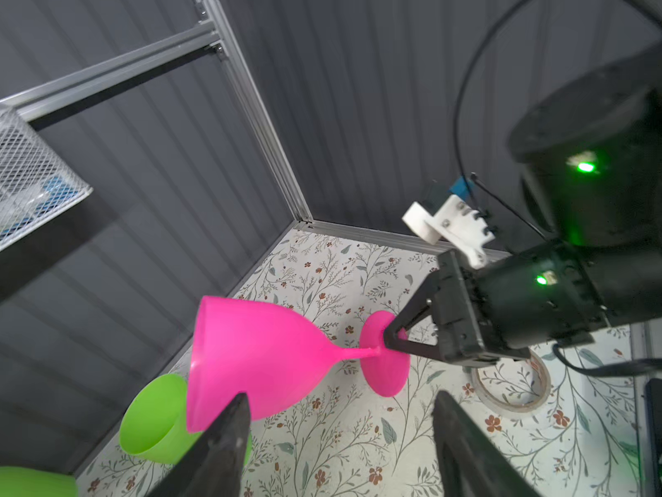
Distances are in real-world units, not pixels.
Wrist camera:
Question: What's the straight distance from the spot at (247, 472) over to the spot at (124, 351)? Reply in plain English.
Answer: The distance separating the spot at (247, 472) and the spot at (124, 351) is roughly 34.3cm.

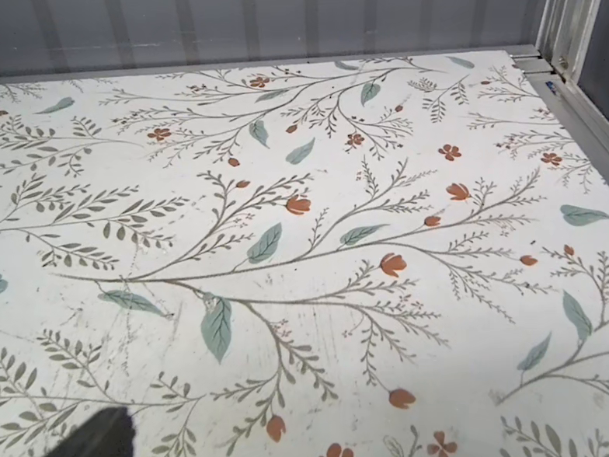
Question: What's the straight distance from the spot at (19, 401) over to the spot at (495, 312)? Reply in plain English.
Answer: The distance separating the spot at (19, 401) and the spot at (495, 312) is roughly 22.8cm.

